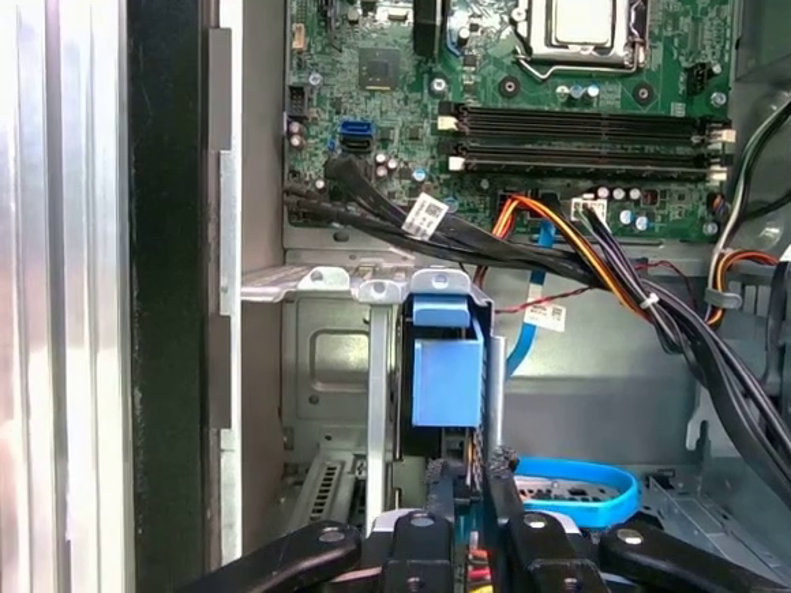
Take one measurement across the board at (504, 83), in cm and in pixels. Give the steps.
Physical span ≈ 24.5 cm
Edges: (288, 83), (728, 83)
Span in the image = 728 − 288 = 440 px
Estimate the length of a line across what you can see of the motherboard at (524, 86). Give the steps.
Physical span ≈ 24.4 cm
Edges: (287, 83), (729, 90)
Span in the image = √((729 − 287)² + (90 − 83)²) = 442 px
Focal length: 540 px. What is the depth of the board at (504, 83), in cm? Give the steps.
Distance from the camera = focal length × physical span ÷ span in the image = 540 × 24.5 ÷ 440 = 30.1 cm
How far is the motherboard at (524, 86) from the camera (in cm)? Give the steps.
Distance from the camera = focal length × physical span ÷ span in the image = 540 × 24.4 ÷ 442 = 29.8 cm
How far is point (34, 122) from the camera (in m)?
0.301
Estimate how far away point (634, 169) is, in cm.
28.7
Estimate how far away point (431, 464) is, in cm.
16.6
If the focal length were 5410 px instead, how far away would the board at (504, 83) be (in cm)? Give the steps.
Distance from the camera = focal length × physical span ÷ span in the image = 5410 × 24.5 ÷ 440 = 301.2 cm
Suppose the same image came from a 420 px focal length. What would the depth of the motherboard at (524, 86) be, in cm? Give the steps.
Distance from the camera = focal length × physical span ÷ span in the image = 420 × 24.4 ÷ 442 = 23.2 cm
